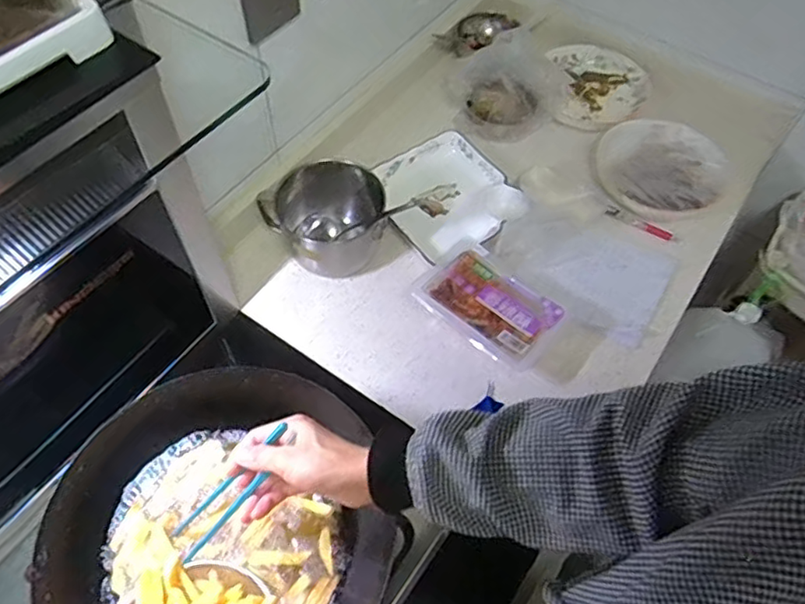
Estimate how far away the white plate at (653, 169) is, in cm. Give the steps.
Edges: (594, 169), (730, 170)
Actual span ≈ 21.1 cm
Apparent span = √((730 − 594)² + (170 − 169)²) = 136 px
Focal length ≈ 620 px
Distance from the camera = focal length × actual span / apparent span = 620 × 21.1 / 136 = 96.2 cm
